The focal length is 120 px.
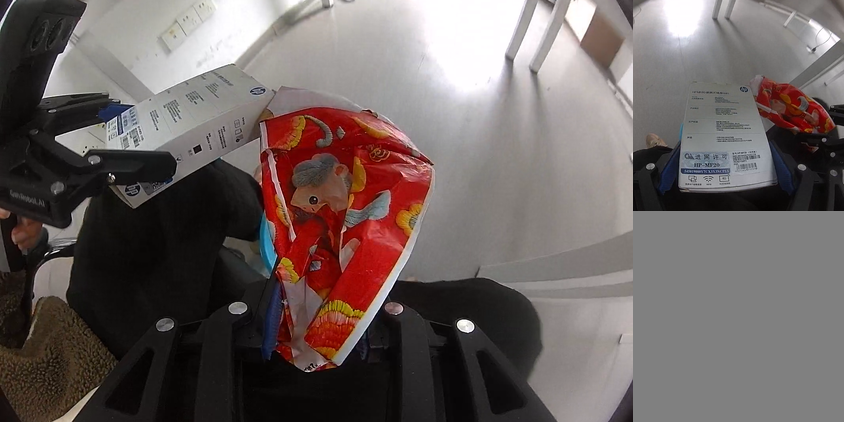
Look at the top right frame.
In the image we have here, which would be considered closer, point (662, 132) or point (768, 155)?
point (768, 155)

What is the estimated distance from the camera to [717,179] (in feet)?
0.26

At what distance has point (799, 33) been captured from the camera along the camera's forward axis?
1.51 m

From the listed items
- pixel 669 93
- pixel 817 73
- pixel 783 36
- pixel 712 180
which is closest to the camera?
pixel 712 180

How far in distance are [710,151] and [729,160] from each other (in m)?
0.02

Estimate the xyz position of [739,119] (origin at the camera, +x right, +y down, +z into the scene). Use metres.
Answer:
(0.001, 0.014, 0.120)

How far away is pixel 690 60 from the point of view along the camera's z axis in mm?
697

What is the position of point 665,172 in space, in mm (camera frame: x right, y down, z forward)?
(-49, 45, 64)

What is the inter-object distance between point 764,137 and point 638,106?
68.8 cm

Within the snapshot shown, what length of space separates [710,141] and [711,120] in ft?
0.07

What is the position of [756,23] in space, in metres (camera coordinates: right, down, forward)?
(0.217, -0.901, 1.133)

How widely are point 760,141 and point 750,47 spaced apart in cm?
94.4

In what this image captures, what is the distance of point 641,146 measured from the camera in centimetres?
45.2

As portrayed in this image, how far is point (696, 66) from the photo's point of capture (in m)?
0.69

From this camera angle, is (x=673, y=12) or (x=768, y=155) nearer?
(x=768, y=155)

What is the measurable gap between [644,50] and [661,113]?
510 millimetres

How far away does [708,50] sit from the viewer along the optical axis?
0.76 m

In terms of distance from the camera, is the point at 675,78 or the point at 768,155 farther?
the point at 675,78

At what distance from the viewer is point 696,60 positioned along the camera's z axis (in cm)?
70.8

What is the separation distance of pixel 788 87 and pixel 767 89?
0.098 feet

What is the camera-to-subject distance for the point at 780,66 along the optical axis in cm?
94.7

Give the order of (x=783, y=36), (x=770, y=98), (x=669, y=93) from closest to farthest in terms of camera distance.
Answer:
1. (x=770, y=98)
2. (x=669, y=93)
3. (x=783, y=36)

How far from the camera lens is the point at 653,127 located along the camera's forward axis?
1.662 ft
